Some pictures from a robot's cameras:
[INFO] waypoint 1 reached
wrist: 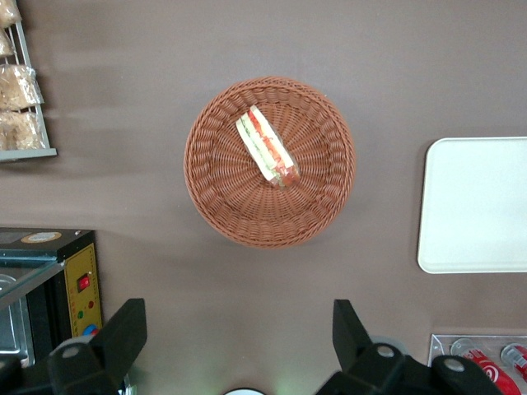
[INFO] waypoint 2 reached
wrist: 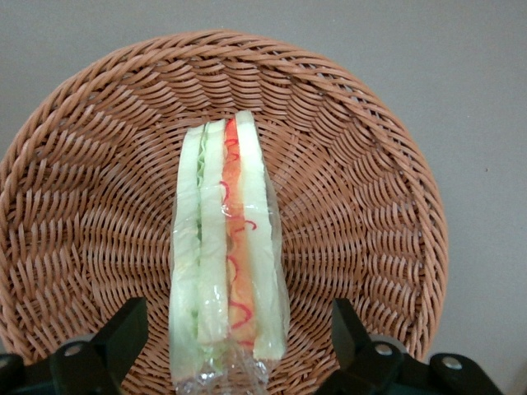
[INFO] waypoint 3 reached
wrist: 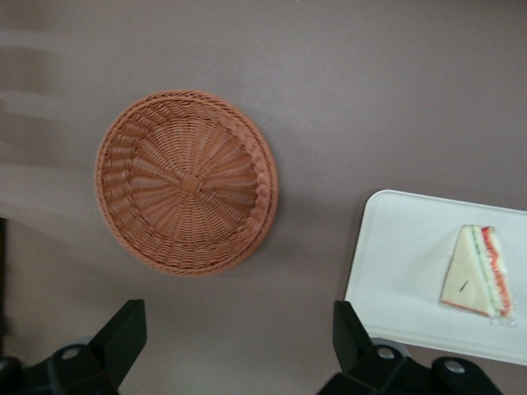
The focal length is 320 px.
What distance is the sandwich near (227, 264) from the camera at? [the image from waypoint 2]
14.3 centimeters
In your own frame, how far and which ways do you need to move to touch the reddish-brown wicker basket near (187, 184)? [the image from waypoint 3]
Left by 11.7 centimeters, up by 2.0 centimeters, forward by 38.1 centimeters
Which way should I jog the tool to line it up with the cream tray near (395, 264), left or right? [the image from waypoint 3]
Right
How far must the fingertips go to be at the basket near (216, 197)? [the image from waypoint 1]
44.0 centimeters
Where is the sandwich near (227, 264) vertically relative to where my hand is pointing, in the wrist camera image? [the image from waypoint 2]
Up by 2.8 centimeters
